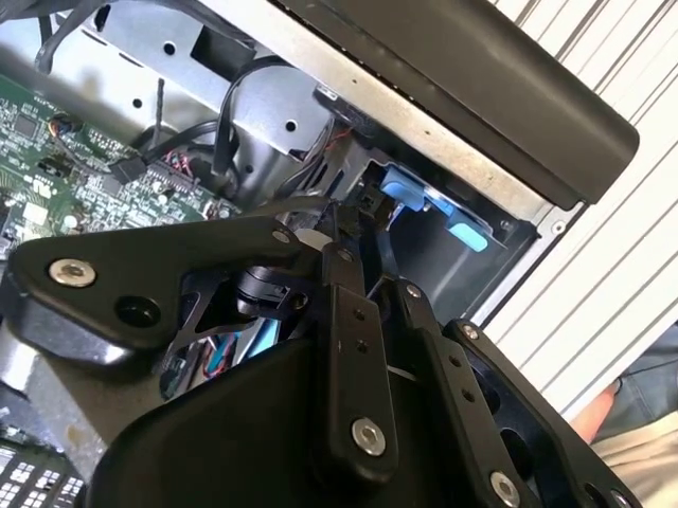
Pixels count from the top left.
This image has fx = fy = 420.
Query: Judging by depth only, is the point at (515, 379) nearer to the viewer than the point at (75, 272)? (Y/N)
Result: N
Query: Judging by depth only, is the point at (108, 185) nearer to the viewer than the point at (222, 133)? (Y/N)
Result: N
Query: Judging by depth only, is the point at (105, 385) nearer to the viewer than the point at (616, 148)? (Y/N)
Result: Y
